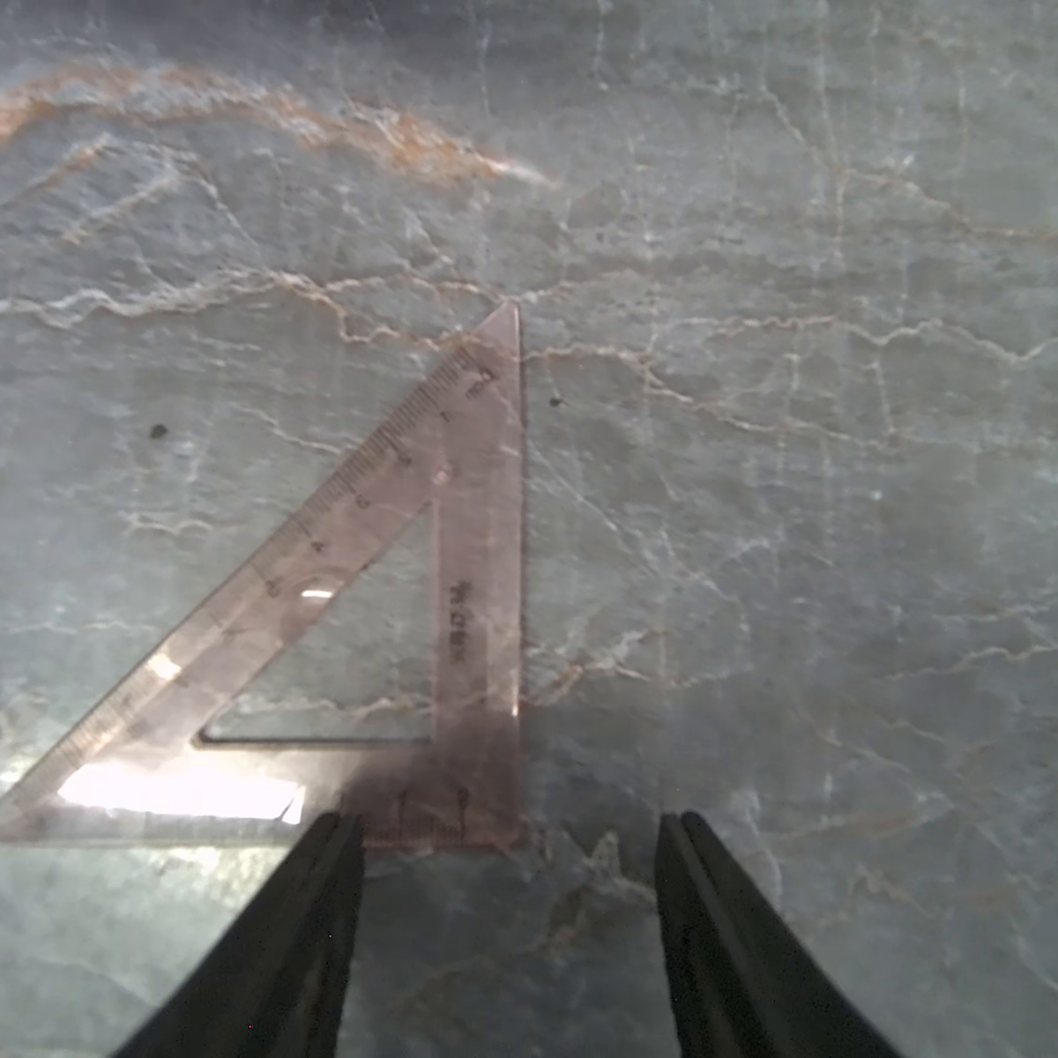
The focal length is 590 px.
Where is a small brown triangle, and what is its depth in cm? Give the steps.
Location: (484, 566)
Edges: (239, 567), (510, 841)
Apparent size = √((510 − 239)² + (841 − 567)²) = 385 px
Real size ≈ 6.4 cm
Distance from the camera = focal length × real size / apparent size = 590 × 6.4 / 385 = 9.8 cm
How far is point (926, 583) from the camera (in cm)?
11.1
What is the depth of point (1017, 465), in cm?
11.4
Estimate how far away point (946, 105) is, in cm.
12.1
